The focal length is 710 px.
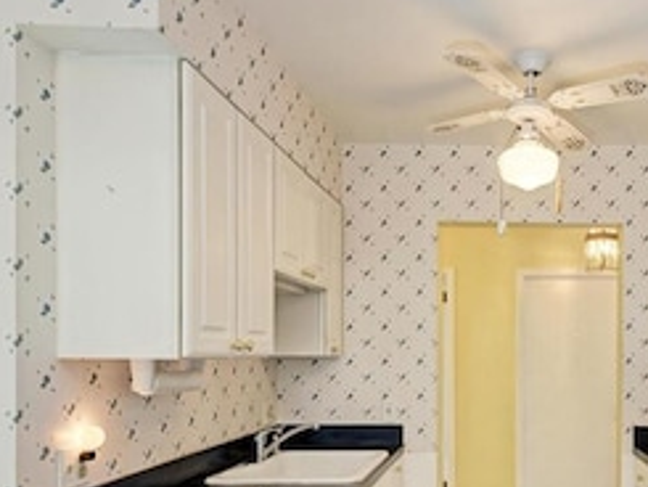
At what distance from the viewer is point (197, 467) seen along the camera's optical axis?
2.69 m

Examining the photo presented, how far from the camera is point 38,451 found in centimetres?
186

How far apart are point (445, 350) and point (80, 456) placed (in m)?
3.63

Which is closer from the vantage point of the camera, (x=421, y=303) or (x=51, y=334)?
(x=51, y=334)

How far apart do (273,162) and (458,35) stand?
77 centimetres

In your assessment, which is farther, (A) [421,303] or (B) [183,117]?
(A) [421,303]

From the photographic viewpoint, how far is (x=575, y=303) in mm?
5323

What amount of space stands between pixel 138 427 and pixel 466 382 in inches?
140

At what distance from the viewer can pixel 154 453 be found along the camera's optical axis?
2.43 meters

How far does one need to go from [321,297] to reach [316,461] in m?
0.75

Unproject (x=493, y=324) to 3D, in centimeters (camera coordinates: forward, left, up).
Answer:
(546, -135, -64)

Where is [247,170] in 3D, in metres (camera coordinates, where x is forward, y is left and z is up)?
(2.39, 0.21, 0.21)

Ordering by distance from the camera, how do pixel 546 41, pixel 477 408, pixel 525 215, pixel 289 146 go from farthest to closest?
pixel 477 408 → pixel 525 215 → pixel 289 146 → pixel 546 41

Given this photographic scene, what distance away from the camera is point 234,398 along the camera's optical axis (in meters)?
3.13

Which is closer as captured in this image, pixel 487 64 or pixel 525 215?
pixel 487 64

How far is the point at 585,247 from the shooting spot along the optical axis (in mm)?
5212

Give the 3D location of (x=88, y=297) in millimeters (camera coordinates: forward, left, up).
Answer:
(1974, 561, -154)

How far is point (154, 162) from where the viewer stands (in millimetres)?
2005

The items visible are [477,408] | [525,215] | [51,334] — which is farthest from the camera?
[477,408]

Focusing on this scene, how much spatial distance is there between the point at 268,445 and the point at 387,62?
175 cm

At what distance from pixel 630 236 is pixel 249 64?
2.00 meters

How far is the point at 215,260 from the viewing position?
213cm

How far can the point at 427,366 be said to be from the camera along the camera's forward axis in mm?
3524
